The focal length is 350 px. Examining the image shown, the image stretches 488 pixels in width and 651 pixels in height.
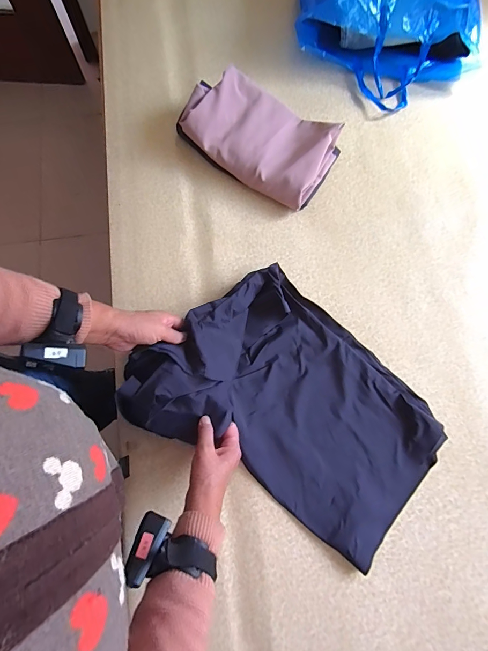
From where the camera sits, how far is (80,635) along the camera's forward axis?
187mm

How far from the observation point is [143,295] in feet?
2.05

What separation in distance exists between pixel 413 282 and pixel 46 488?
2.194ft

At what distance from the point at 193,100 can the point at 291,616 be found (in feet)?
2.87

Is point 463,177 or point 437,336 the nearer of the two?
point 437,336

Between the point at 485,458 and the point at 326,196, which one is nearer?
the point at 485,458

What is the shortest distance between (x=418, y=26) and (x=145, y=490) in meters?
1.03

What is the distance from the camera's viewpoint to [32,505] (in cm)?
18.8

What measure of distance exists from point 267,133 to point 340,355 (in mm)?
444

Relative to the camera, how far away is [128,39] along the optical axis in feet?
2.46

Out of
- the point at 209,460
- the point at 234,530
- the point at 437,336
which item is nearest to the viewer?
the point at 209,460

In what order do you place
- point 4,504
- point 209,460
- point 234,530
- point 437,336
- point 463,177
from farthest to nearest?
point 463,177 > point 437,336 > point 234,530 > point 209,460 > point 4,504

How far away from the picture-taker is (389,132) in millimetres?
757

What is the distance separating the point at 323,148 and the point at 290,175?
0.08 metres

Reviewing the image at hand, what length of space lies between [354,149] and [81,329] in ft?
2.18

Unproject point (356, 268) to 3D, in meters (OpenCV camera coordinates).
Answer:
(0.217, -0.113, 0.677)

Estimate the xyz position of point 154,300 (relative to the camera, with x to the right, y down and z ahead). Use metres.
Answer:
(-0.164, -0.048, 0.625)

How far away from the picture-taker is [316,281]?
2.180 ft

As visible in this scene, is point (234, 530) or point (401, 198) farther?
point (401, 198)

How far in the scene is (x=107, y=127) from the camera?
711mm

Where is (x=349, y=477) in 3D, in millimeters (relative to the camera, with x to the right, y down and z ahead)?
(169, 242, 584)

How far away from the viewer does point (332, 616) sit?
1.774 ft

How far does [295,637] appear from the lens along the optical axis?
1.742 feet
